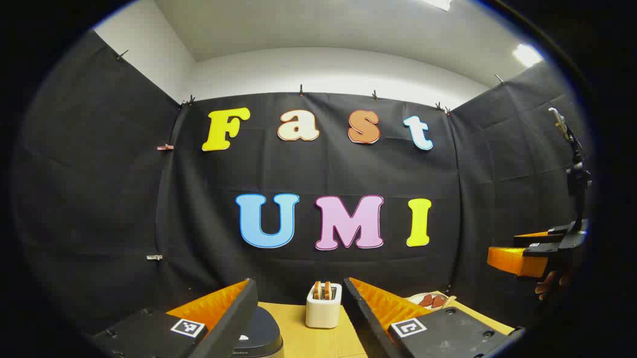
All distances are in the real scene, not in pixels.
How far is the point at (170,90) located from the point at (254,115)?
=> Going straight from the point at (170,90) to the point at (254,115) covers 91.6 cm.
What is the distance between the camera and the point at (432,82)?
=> In this image, the depth of the point at (432,82) is roughly 133.6 cm.
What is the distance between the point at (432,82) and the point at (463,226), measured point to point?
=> Measured point to point, the point at (432,82) and the point at (463,226) are 137.2 cm apart.
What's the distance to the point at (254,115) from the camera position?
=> From the lens, the point at (254,115) is about 115.7 cm away.
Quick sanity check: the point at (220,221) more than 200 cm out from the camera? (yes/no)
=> No.
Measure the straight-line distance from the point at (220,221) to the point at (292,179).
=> distance from the point at (220,221) to the point at (292,179) is roughly 48.3 cm
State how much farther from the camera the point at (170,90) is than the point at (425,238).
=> Taking the point at (425,238) as the reference, the point at (170,90) is farther away by 18.6 cm.
